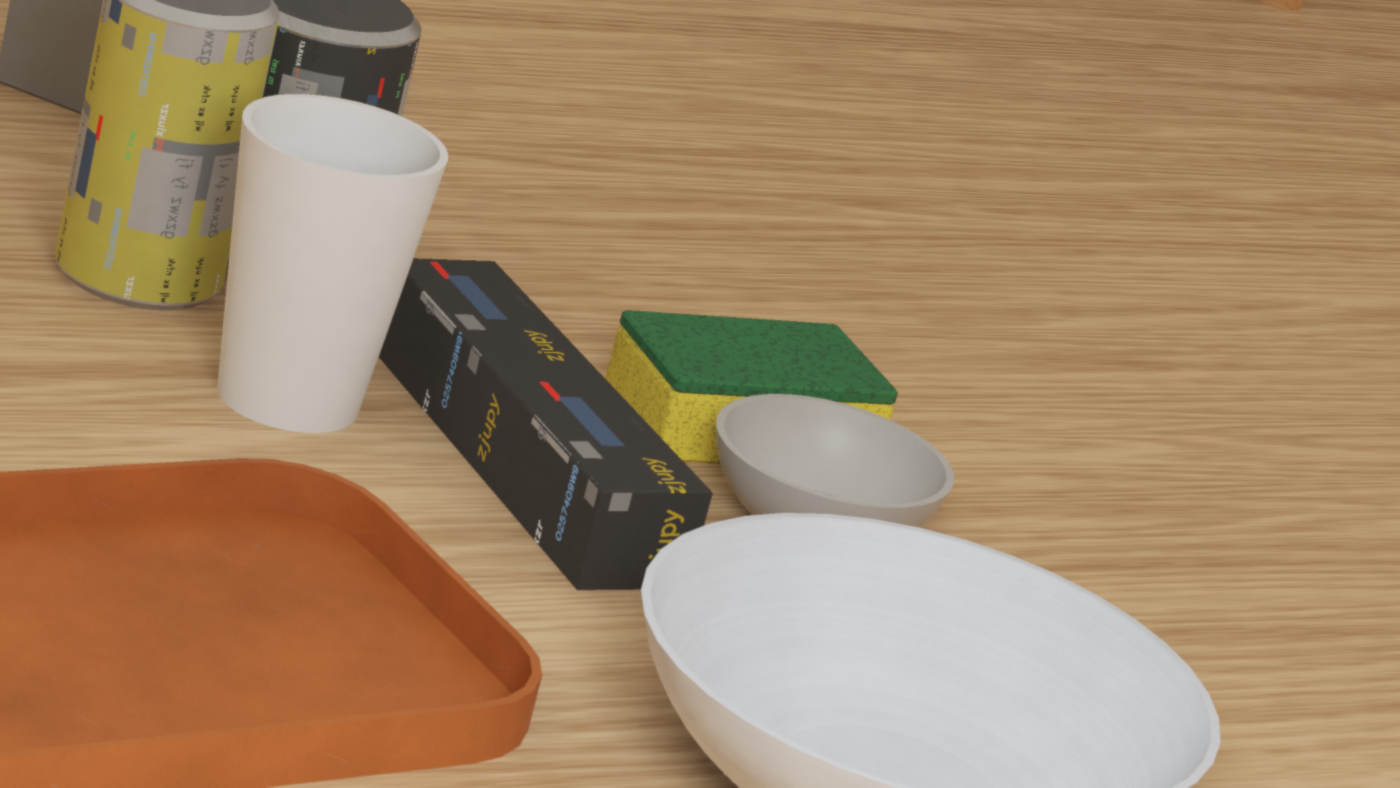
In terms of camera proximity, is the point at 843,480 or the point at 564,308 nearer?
the point at 843,480

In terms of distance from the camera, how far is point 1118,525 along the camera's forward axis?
1.535m

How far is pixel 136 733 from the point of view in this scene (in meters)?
1.197

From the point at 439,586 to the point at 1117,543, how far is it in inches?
12.75

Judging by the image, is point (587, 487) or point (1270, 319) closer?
point (587, 487)

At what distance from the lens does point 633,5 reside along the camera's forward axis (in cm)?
199.4

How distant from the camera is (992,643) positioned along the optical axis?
1343 mm

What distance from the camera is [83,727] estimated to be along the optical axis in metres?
1.193

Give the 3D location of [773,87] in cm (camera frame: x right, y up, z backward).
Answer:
(3.6, 15.2, -192.8)

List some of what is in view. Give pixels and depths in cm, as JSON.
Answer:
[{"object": "box", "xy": [540, 424], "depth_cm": 139.1}, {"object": "cup", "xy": [319, 254], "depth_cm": 139.4}]

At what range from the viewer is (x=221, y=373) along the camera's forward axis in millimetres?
1439

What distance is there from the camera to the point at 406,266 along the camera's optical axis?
1421mm

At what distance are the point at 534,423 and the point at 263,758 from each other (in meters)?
0.243

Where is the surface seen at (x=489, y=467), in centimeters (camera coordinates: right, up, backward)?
(-7.7, -2.7, -142.5)

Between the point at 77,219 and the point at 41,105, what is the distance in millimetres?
190

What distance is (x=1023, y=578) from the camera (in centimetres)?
134.4

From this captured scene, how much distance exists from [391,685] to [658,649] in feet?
0.316

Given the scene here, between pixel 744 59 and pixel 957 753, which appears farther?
pixel 744 59
